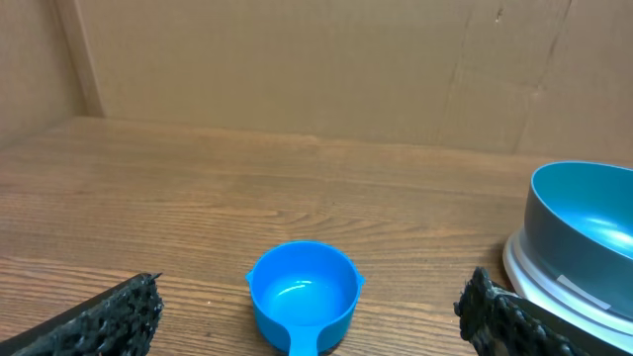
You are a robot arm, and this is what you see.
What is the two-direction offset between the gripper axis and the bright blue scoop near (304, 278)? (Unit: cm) 1.2 cm to the left, 14.2 cm down
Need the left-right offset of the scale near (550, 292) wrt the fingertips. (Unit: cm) 20.0 cm to the right
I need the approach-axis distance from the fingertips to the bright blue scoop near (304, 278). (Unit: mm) 156 mm
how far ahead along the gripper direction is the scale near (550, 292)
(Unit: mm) 132 mm
